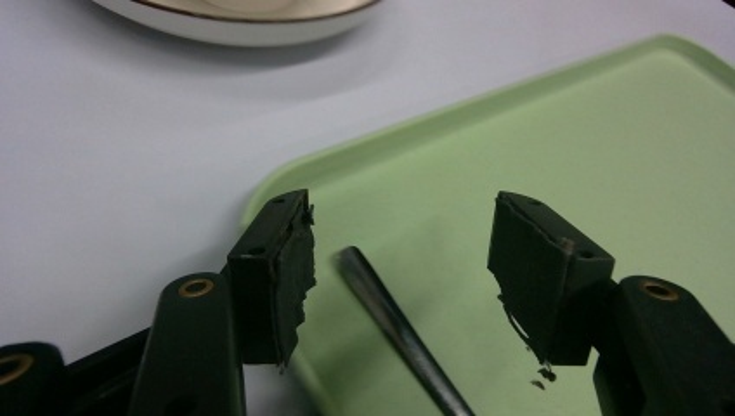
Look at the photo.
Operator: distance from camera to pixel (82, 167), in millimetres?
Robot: From the viewpoint of this photo, pixel (82, 167) is 129 millimetres away.
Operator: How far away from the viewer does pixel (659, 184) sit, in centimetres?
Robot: Relative to the camera, pixel (659, 184) sits at a depth of 20.1 centimetres.
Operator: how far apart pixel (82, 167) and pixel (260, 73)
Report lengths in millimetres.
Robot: A string stretched from pixel (82, 167) to pixel (260, 73) would measure 84 millimetres.
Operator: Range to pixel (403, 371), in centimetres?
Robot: Along the camera's viewing axis, pixel (403, 371) is 11.3 centimetres out.
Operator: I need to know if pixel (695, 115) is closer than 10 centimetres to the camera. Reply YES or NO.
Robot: NO
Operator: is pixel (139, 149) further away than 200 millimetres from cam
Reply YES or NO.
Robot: NO
